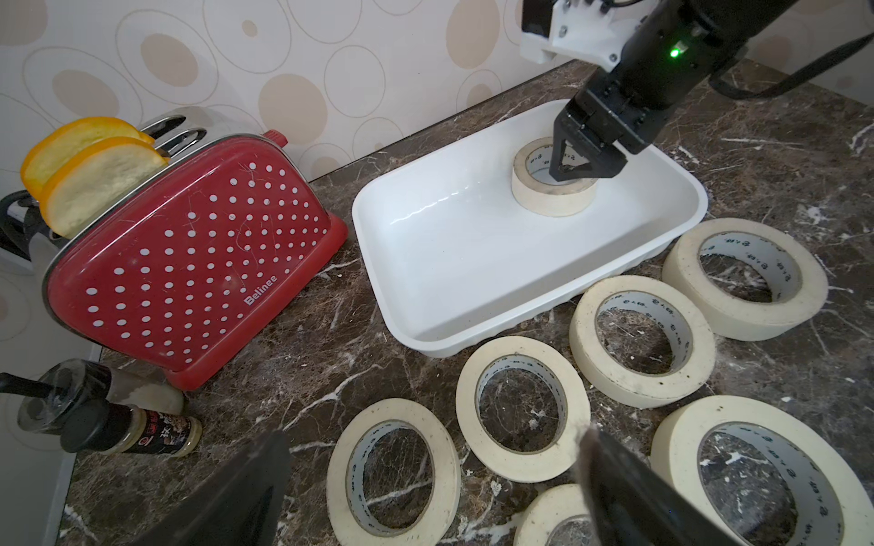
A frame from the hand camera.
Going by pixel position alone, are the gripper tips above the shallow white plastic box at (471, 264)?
no
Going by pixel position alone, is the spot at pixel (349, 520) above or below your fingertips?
below
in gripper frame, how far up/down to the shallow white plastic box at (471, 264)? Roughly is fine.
down by 8 cm
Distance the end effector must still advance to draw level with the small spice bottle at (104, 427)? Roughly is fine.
roughly 12 cm
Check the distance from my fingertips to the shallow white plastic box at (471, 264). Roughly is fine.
roughly 31 cm
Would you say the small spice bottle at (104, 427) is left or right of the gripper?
left
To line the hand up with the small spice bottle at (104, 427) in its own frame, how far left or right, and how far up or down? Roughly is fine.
left by 29 cm and down by 15 cm
